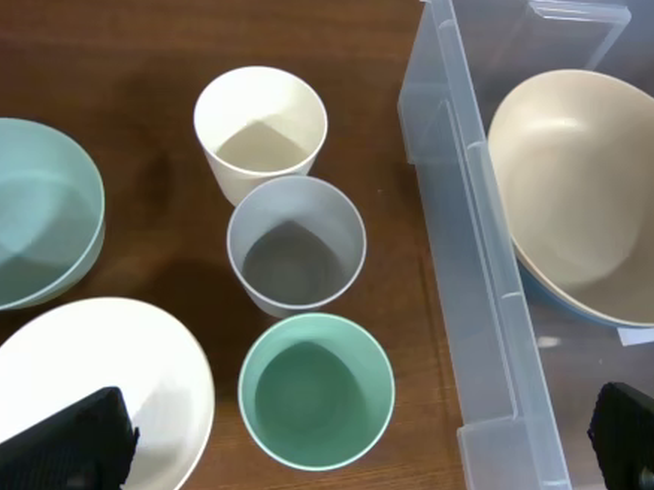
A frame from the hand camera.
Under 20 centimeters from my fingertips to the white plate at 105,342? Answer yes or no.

No.

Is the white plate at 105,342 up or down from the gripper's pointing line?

down

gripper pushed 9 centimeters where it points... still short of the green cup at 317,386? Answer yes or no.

Yes.

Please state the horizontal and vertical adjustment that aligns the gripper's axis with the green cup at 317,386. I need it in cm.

3.3 to the left, 15.3 down

